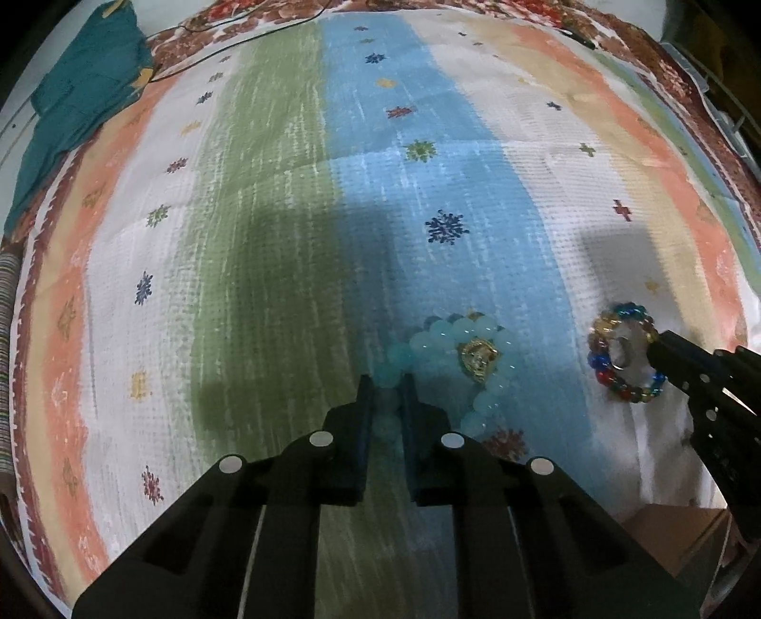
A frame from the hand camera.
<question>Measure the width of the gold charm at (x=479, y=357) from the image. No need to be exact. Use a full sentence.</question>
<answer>To fit around the gold charm at (x=479, y=357), the fingers should spread 18 millimeters.</answer>
